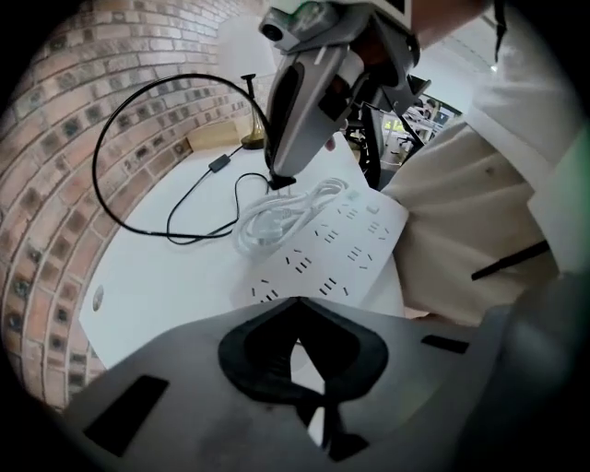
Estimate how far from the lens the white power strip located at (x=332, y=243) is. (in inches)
The camera is 5.5 inches from the white power strip located at (x=332, y=243).
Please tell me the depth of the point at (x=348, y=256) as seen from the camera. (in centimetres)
The depth is 12.9 centimetres.
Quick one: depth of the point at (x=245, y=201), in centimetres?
23.5 centimetres, roughly.
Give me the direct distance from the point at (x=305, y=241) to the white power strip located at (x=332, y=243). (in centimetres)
They're about 2.7 centimetres apart.
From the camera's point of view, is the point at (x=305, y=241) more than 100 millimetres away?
Yes
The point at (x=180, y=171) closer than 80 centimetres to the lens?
Yes
